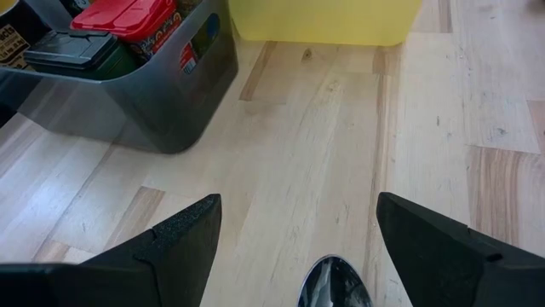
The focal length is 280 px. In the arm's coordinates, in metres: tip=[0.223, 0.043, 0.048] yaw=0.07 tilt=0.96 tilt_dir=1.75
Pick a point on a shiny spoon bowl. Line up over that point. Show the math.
Shiny spoon bowl: pixel (335, 282)
Where the gripper would land: (308, 250)
Gap right in the picture ~ 0.011 m
Gap up in the picture ~ -0.022 m
Picture right, in the arm's axes = (cos(yaw), sin(yaw)) = (cos(0.07), sin(0.07)) = (0.998, 0.070)
Picture up, in the arm's axes = (-sin(yaw), cos(yaw)) = (-0.070, 0.998)
Move = gap right * picture right + gap up * picture up = 0.011 * (0.998, 0.070) + (-0.022) * (-0.070, 0.998) = (0.013, -0.021) m
Target = tip + move = (0.223, 0.043) + (0.013, -0.021) = (0.236, 0.022) m
Length of the move = sqrt(0.013**2 + (-0.021)**2) = 0.025 m
Lined up before moving (within 0.02 m)? 0.025 >= 0.02, so no
